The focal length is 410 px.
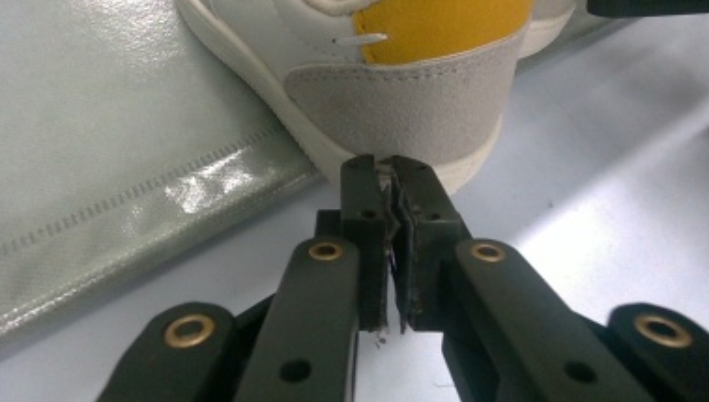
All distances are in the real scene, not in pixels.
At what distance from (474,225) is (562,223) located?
1.47 inches

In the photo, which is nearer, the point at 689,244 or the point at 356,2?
the point at 356,2

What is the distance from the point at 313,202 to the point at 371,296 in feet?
0.21

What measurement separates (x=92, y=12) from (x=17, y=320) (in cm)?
11.3

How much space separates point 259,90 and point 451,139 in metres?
0.07

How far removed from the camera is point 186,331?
0.06 metres

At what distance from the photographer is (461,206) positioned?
151mm

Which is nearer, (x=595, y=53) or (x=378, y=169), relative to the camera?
(x=378, y=169)

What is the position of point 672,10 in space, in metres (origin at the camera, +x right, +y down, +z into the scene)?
(0.119, -0.071, 0.149)

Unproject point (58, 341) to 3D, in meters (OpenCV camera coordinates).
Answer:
(-0.081, 0.038, 0.111)

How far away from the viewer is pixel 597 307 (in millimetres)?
144

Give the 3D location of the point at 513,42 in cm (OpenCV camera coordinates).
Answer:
(3.9, -3.9, 9.7)

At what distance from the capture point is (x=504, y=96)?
10.1 cm

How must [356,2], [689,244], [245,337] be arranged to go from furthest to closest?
[689,244] → [356,2] → [245,337]

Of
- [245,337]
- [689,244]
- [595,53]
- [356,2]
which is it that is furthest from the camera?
[595,53]

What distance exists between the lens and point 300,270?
69 millimetres

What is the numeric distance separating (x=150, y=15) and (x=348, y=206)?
130 mm

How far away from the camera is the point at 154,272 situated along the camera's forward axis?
122 mm

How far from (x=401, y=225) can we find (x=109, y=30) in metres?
0.14

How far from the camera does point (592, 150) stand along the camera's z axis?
0.569 ft

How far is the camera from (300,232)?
13.6 centimetres

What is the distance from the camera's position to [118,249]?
4.73 inches

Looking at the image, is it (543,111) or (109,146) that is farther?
(543,111)
